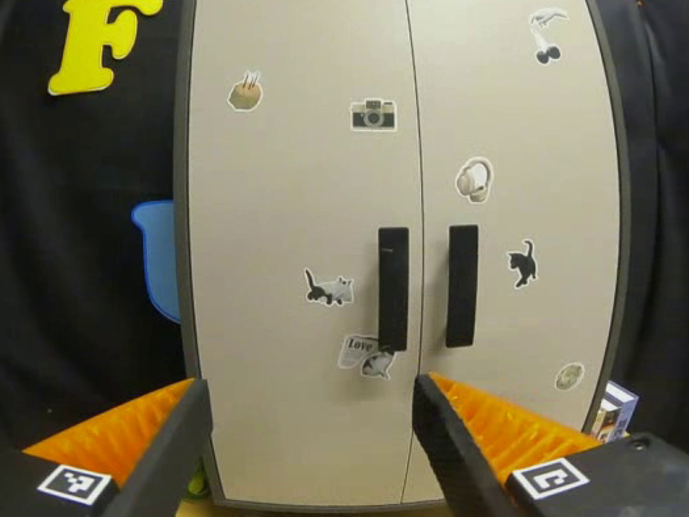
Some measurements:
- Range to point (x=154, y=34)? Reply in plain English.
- The camera is 799 mm from point (x=154, y=34).
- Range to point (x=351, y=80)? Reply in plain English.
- The camera is 428 mm from point (x=351, y=80).
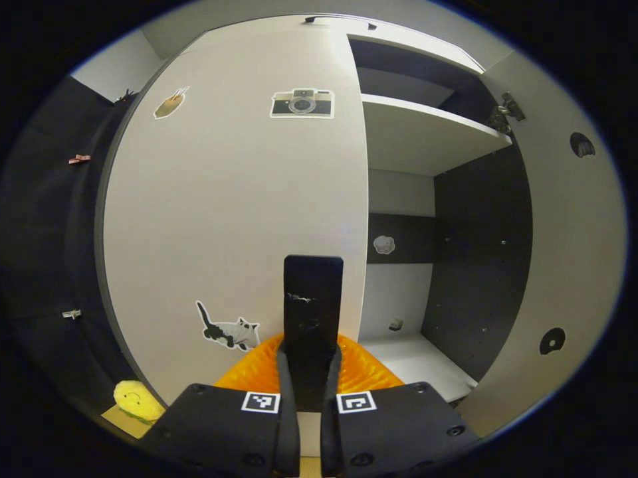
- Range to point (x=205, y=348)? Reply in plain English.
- The camera is 149 mm from point (x=205, y=348).
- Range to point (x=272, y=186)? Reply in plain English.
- The camera is 146 mm from point (x=272, y=186).
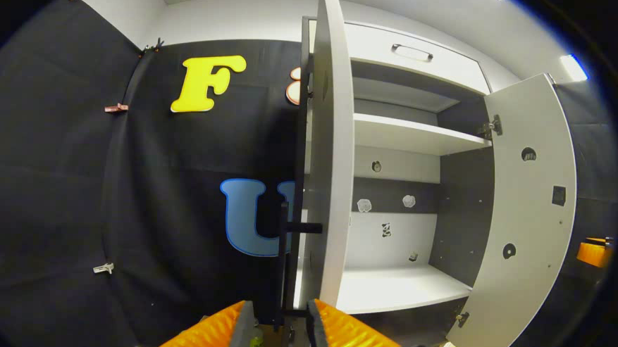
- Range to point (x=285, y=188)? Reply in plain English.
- The camera is 801 mm from point (x=285, y=188).
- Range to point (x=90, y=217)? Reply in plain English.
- The camera is 527 mm from point (x=90, y=217).
